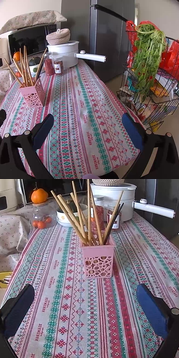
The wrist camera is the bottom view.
nearer to lens (the pink perforated utensil holder located at [98, 260] / the white pot located at [127, 195]) = pink perforated utensil holder
estimated width of the pink perforated utensil holder located at [98, 260] (cm) = 7.1
the patterned tablecloth located at [65, 301] z-depth (cm) = 26.9
